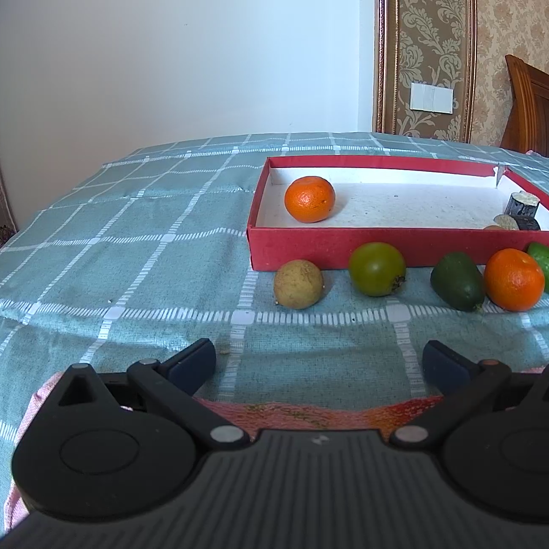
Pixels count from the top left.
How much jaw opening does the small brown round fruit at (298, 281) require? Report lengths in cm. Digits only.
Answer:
2.8
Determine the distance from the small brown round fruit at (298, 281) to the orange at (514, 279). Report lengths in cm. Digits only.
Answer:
13.3
